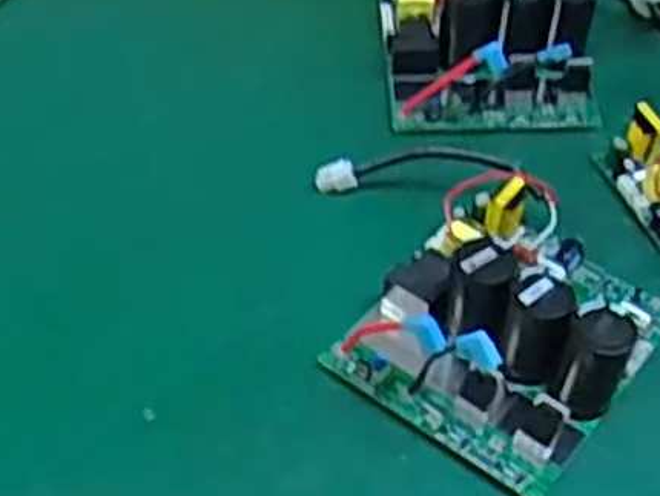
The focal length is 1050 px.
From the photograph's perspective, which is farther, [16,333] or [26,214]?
[26,214]

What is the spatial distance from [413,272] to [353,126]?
135 mm

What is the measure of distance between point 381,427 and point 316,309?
0.249 feet

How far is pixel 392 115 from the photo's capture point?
0.622m

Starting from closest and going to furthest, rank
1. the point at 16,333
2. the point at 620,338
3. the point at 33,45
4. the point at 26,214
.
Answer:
1. the point at 620,338
2. the point at 16,333
3. the point at 26,214
4. the point at 33,45

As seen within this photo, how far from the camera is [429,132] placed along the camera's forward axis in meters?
0.614

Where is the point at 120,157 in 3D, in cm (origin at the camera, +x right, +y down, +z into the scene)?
(-11.9, -5.1, 60.7)

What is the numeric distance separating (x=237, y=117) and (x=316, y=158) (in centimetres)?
6.5

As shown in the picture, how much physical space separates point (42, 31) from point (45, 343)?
0.843 feet

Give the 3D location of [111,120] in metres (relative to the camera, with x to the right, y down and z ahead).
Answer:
(-0.130, -0.076, 0.636)

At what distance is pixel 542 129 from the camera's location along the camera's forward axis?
619 mm

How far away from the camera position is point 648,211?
1.843ft

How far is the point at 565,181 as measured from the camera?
58.8 cm

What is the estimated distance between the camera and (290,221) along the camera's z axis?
0.564 metres

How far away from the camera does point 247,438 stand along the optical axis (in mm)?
472

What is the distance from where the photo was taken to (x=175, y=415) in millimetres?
481

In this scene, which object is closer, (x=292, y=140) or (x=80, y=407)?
(x=80, y=407)

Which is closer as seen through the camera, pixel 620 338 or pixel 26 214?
pixel 620 338

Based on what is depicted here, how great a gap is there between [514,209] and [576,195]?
0.204ft

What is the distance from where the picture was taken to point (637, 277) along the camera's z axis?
54.3cm

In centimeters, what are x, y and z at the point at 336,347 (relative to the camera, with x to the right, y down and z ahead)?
(0.3, 4.8, 50.0)

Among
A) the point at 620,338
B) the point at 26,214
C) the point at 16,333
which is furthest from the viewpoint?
the point at 26,214

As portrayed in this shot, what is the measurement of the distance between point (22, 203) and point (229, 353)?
158 mm
